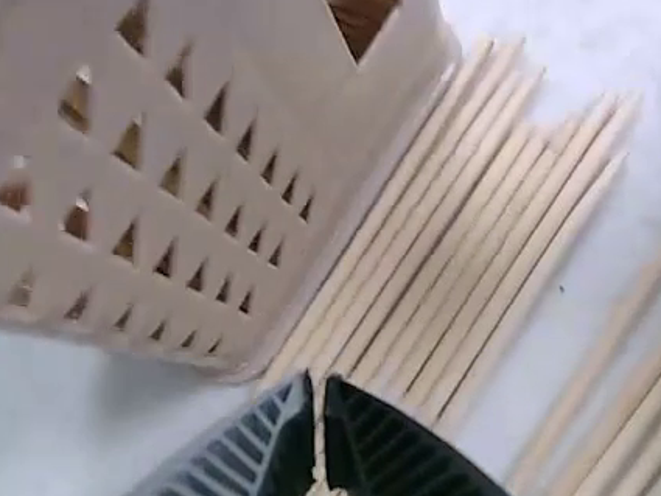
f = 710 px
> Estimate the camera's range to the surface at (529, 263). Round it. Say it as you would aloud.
Twenty centimetres
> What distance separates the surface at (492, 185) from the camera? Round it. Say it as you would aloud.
Twenty-one centimetres
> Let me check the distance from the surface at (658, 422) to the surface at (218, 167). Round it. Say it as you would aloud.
Thirteen centimetres
